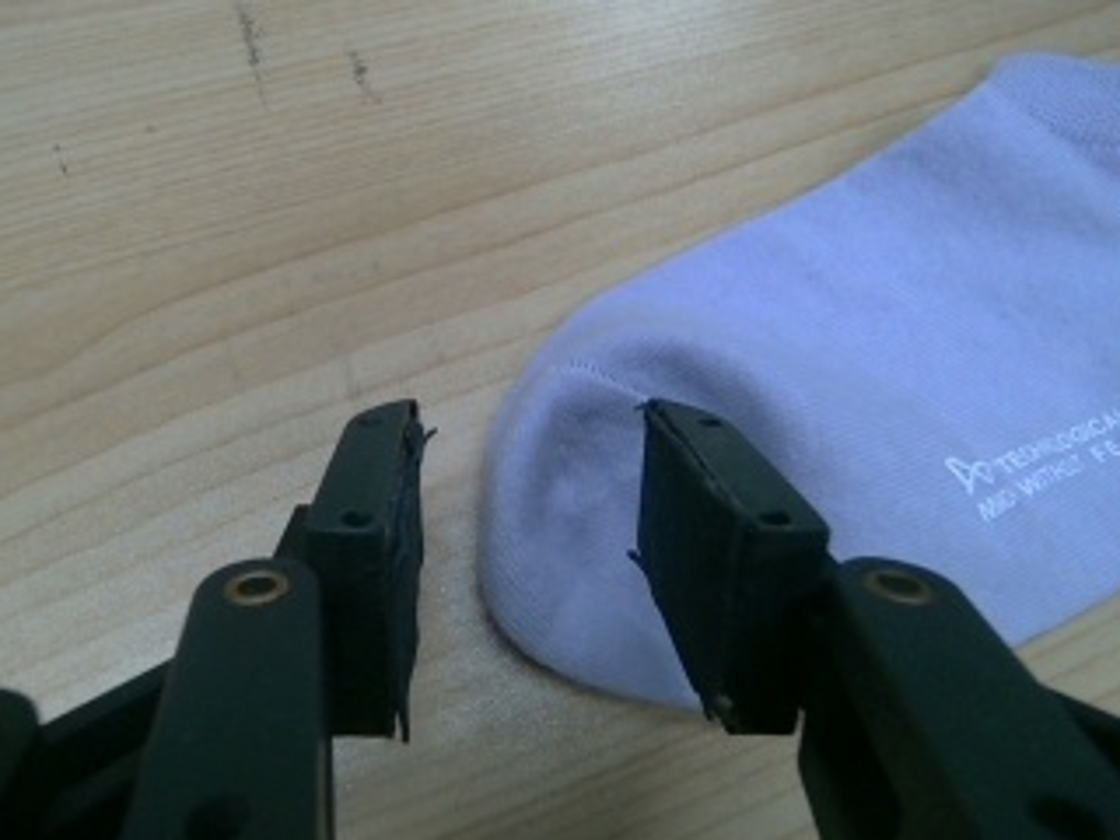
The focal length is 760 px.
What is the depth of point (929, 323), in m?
0.14
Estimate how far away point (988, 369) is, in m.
0.13
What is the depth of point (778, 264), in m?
0.14
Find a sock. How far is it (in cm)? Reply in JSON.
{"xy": [932, 327], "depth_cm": 13.4}
